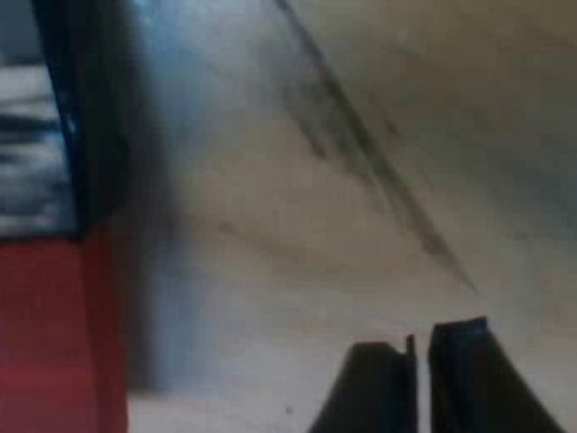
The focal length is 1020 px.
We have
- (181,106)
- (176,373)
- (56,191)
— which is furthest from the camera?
(176,373)

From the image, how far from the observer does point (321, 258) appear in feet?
0.617

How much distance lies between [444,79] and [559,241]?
3.8cm

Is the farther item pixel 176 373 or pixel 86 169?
pixel 176 373

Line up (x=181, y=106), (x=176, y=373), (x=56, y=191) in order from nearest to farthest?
1. (x=56, y=191)
2. (x=181, y=106)
3. (x=176, y=373)

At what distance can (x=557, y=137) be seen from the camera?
17.5 centimetres

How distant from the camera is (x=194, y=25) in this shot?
0.172m

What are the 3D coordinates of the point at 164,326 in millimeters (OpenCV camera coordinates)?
(-23, 21, 196)

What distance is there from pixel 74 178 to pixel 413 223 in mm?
61

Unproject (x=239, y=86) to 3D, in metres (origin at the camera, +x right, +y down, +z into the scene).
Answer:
(-0.008, -0.022, 0.176)

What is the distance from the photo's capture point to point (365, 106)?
176mm

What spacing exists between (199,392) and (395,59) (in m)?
0.076

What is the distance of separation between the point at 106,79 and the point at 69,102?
0.49 inches

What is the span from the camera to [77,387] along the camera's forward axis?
17.1 cm

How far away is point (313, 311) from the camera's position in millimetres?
193

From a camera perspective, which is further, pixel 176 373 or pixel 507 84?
pixel 176 373

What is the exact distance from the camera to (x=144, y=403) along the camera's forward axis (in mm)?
203

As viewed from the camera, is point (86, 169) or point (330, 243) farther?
point (330, 243)

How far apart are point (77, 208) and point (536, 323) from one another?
0.287ft

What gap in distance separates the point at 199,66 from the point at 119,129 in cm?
1.7

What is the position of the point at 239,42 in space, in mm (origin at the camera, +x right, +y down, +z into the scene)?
(-8, -29, 172)

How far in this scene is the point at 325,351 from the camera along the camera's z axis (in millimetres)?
196

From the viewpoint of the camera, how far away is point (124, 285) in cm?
19.3
